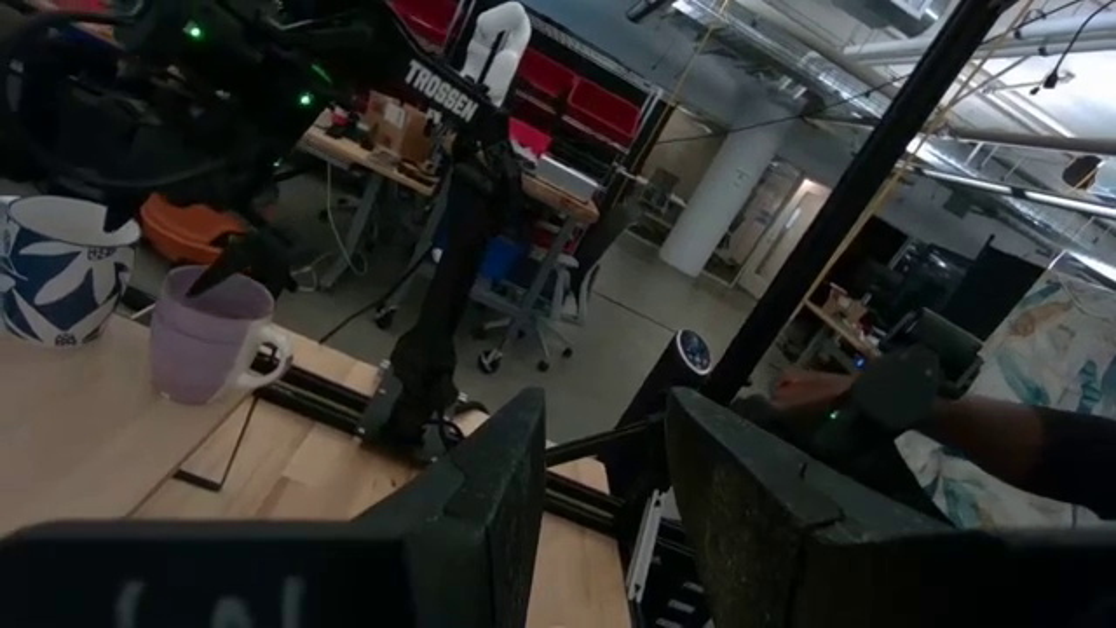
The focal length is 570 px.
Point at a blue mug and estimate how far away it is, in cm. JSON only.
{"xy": [67, 267], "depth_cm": 44.0}
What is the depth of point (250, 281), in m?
0.493
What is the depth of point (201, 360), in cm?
47.8
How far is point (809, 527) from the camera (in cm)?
5.8
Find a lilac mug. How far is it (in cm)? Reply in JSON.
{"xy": [211, 328], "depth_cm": 46.5}
